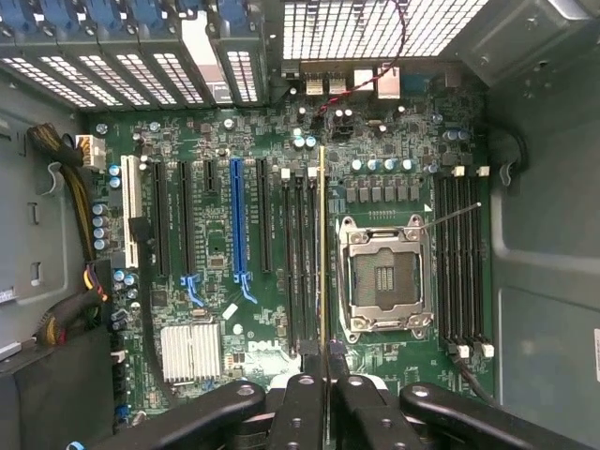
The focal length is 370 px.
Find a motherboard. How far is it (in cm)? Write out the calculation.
Position in the image: (226, 183)
Edge pixels: (109, 258), (488, 234)
Size in pixels = sqrt((488 - 109)^2 + (258 - 234)^2) = 380 px
Physical size ≈ 30.9 cm
Distance from the camera = focal length * physical size / size in pixels = 370 * 30.9 / 380 = 30.1 cm
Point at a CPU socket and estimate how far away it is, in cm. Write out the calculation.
Position in the image: (384, 262)
Edge pixels: (382, 228), (385, 330)
Size in pixels = sqrt((385 - 382)^2 + (330 - 228)^2) = 102 px
Physical size ≈ 8.3 cm
Distance from the camera = focal length * physical size / size in pixels = 370 * 8.3 / 102 = 30.1 cm
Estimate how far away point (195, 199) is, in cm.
29.6
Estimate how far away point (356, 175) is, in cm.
30.1
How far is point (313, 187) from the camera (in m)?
0.296
